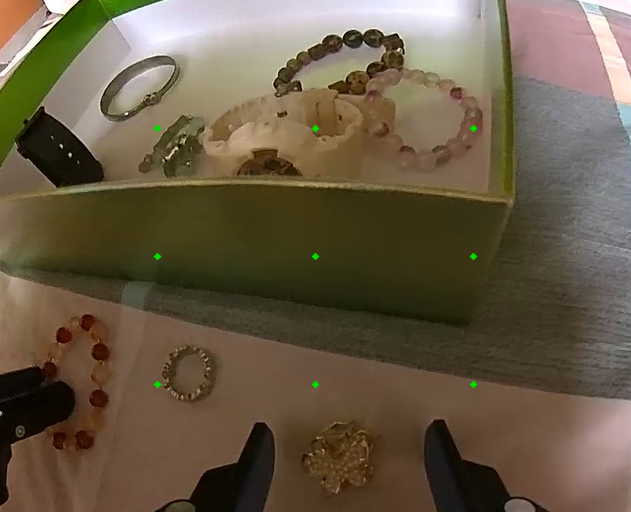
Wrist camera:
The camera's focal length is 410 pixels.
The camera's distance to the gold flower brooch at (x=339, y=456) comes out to 12 centimeters.
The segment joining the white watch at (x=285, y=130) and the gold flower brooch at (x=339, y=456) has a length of 11 centimeters.
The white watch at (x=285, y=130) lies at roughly 14 centimeters from the camera.
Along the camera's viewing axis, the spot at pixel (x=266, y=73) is 23 centimeters out.
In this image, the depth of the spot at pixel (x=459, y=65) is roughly 20 centimeters.
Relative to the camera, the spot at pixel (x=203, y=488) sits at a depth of 8 centimeters.
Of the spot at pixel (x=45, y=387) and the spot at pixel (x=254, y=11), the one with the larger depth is the spot at pixel (x=254, y=11).
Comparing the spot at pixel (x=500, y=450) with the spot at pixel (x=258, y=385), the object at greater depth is the spot at pixel (x=258, y=385).
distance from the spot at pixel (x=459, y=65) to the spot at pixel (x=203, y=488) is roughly 22 centimeters
